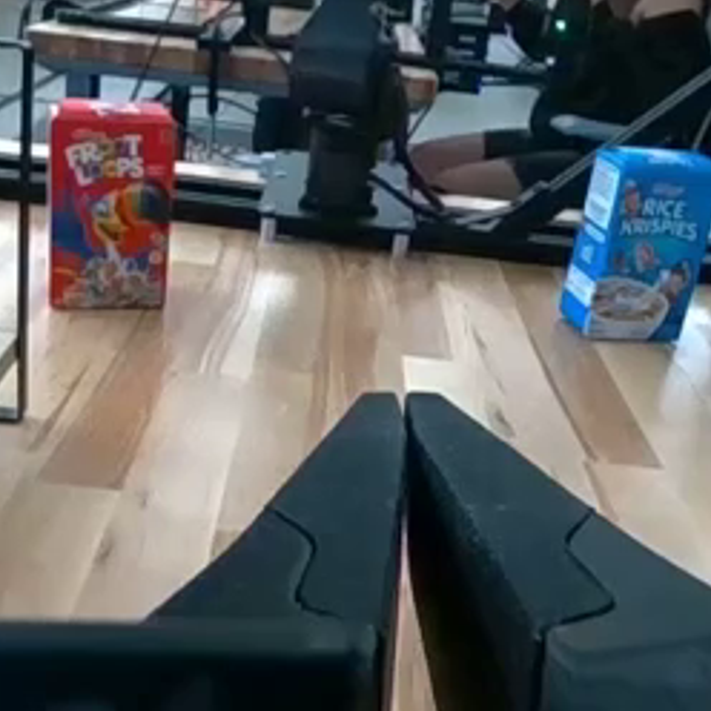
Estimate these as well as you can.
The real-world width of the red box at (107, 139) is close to 71 mm.
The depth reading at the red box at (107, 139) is 547 mm.
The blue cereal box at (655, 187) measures 82 mm across.
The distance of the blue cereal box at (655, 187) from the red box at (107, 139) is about 344 mm.
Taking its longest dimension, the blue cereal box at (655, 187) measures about 129 mm.
